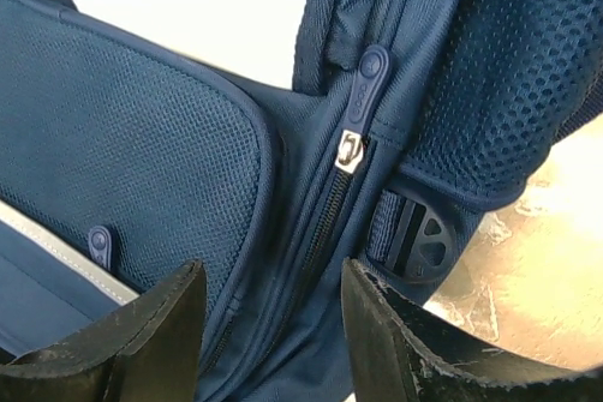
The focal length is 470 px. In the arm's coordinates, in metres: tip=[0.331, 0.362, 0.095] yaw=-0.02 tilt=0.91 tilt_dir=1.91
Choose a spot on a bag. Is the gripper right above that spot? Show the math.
Bag: at (270, 100)
Where the gripper would land: (317, 253)
Gap right in the picture ≈ -0.014 m
Gap up in the picture ≈ 0.060 m
Picture right, in the arm's axes = (cos(yaw), sin(yaw)) = (cos(-0.02), sin(-0.02)) = (1.000, -0.020)
Picture up, in the arm's axes = (-sin(yaw), cos(yaw)) = (0.020, 1.000)
Move = gap right × picture right + gap up × picture up = -0.014 × (1.000, -0.020) + 0.060 × (0.020, 1.000) = (-0.013, 0.060) m
Goal = tip + move = (0.331, 0.362) + (-0.013, 0.060) = (0.318, 0.422) m
Length of the move = √((-0.013)² + 0.060²) = 0.061 m
Lined up (within 0.02 m)? 0.061 ≥ 0.02, so no
